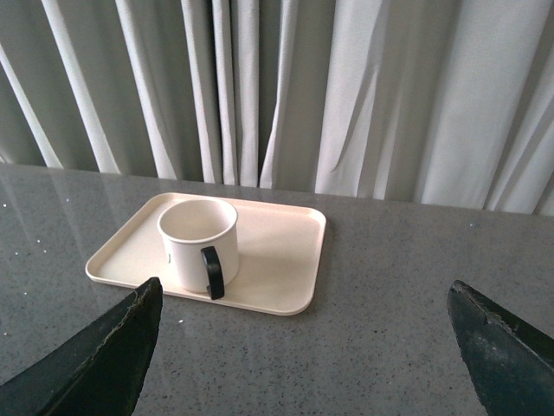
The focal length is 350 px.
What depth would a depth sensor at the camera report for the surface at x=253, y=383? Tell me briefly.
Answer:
Around 12.9 inches.
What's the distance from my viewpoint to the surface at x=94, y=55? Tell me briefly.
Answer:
I'd estimate 23.5 inches.
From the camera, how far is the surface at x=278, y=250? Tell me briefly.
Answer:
19.6 inches from the camera.
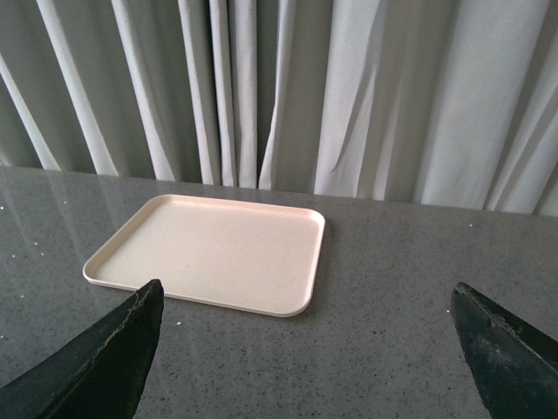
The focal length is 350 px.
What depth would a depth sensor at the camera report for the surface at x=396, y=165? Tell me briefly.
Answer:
Around 23.2 inches.
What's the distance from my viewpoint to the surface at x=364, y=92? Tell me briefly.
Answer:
I'd estimate 19.7 inches.
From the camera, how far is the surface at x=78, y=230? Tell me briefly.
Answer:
21.6 inches from the camera.
